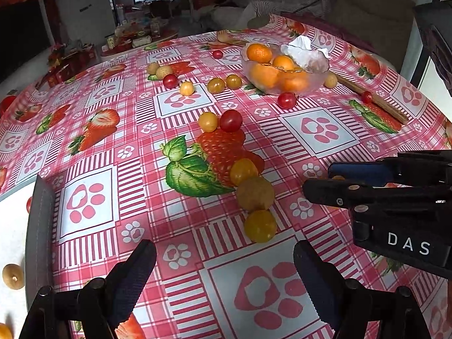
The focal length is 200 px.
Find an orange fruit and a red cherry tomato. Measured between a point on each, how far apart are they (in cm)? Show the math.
Orange fruit: pixel (259, 53), depth ~ 22.8 cm
Red cherry tomato: pixel (230, 121), depth ~ 18.8 cm
Gap across the image ~ 12.4 cm
Depth gap = 22.8 - 18.8 = 4.0 cm
Distance = sqrt(gap across the image**2 + depth gap**2) = sqrt(12.4**2 + 4.0**2) = 13.0 cm
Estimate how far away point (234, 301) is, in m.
0.111
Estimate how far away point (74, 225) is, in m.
0.143
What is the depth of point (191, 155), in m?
0.183
